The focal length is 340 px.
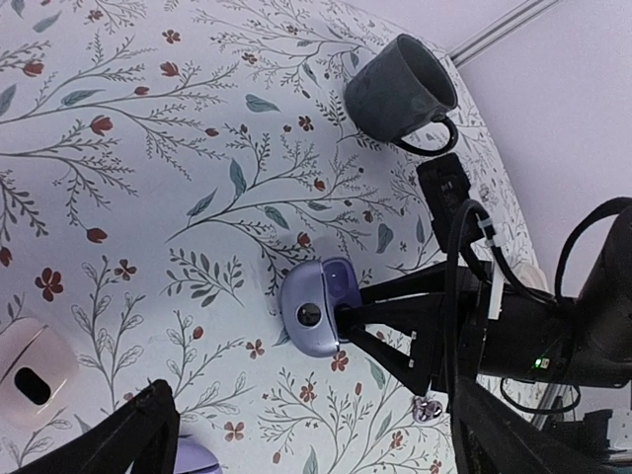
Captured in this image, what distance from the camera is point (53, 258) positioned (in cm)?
14.6

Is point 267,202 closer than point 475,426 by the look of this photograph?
No

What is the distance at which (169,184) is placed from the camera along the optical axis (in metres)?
0.201

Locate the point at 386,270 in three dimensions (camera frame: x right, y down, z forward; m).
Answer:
(0.065, 0.033, 0.294)

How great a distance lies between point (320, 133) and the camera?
0.297 meters

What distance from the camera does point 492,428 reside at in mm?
71

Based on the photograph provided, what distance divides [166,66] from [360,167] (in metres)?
0.196

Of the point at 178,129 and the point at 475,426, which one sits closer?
the point at 475,426

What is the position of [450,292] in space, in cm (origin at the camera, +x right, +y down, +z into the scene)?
(6.7, 2.9, 15.4)

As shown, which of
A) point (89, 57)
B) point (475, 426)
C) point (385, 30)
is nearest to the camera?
point (475, 426)

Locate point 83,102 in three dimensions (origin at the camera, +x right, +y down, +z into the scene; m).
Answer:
(-0.153, -0.087, 0.177)

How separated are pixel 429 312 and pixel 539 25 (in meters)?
0.702

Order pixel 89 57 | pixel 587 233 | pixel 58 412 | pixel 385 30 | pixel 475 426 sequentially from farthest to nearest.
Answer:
pixel 587 233
pixel 385 30
pixel 89 57
pixel 58 412
pixel 475 426

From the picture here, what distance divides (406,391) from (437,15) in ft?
1.996

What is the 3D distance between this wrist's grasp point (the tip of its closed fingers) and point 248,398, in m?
0.115

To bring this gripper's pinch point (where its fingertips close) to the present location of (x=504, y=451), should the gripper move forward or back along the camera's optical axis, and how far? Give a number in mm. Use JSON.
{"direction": "back", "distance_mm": 30}

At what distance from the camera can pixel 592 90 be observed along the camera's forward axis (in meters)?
0.453

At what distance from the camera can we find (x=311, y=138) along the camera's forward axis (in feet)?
0.944

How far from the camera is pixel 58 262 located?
0.148 meters

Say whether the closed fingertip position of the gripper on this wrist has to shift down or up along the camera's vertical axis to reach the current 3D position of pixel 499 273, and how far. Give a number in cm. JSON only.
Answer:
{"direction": "up", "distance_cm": 2.8}

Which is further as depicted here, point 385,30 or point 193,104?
point 385,30

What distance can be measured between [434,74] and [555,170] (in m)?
0.427

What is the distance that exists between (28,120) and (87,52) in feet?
0.235

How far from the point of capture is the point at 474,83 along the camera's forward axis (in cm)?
64.7

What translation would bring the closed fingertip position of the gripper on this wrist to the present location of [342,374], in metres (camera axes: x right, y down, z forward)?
(0.021, 0.053, 0.140)

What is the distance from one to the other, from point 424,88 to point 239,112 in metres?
0.158

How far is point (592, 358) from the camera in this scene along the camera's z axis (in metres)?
0.135
